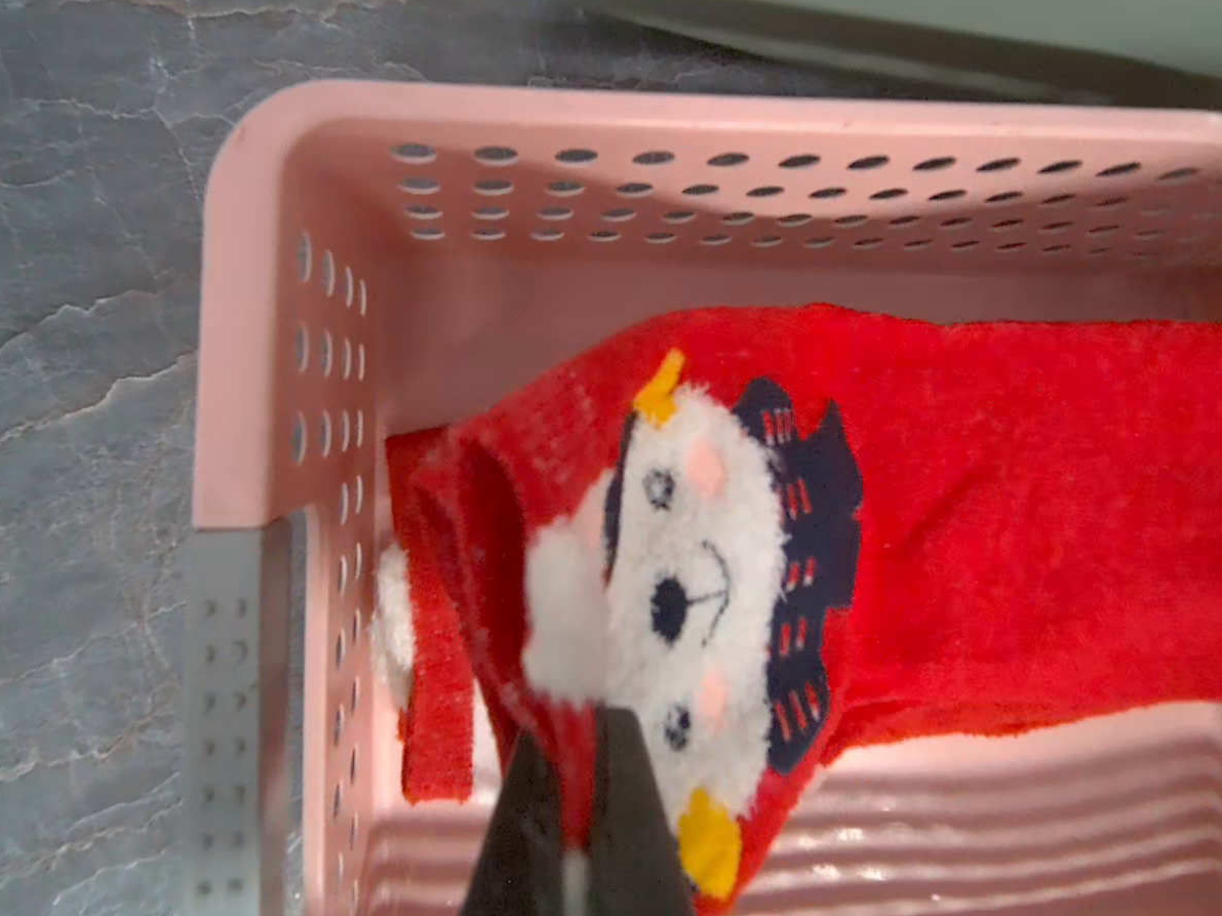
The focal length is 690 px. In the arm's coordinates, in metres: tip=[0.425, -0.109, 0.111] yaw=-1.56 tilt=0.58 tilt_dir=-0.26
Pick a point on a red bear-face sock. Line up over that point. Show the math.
Red bear-face sock: at (865, 466)
Spot straight below the gripper: (516, 599)
Error right in the image ≈ 0.062 m
Error up in the image ≈ 0.036 m
Image right, in the arm's axes = (cos(yaw), sin(yaw)) = (cos(-1.56), sin(-1.56)) = (0.011, -1.000)
Image up, in the arm's axes = (-sin(yaw), cos(yaw)) = (1.000, 0.011)
Move = error right · image right + error up · image up = 0.062 · (0.011, -1.000) + 0.036 · (1.000, 0.011) = (0.037, -0.062) m
Target = tip + move = (0.425, -0.109) + (0.037, -0.062) = (0.462, -0.171) m
Distance to move = √(0.037² + (-0.062)²) = 0.072 m
Lined up to begin with (within 0.02 m)? 0.072 ≥ 0.02, so no
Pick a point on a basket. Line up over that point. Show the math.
Basket: at (1186, 850)
Spot straight below the gripper: (516, 599)
Error right in the image ≈ 0.214 m
Error up in the image ≈ -0.081 m
Image right, in the arm's axes = (cos(yaw), sin(yaw)) = (cos(-1.56), sin(-1.56)) = (0.011, -1.000)
Image up, in the arm's axes = (-sin(yaw), cos(yaw)) = (1.000, 0.011)
Move = error right · image right + error up · image up = 0.214 · (0.011, -1.000) + (-0.081) · (1.000, 0.011) = (-0.079, -0.215) m
Target = tip + move = (0.425, -0.109) + (-0.079, -0.215) = (0.346, -0.324) m
Distance to move = √((-0.079)² + (-0.215)²) = 0.229 m
Lined up to begin with (within 0.02 m)? 0.229 ≥ 0.02, so no
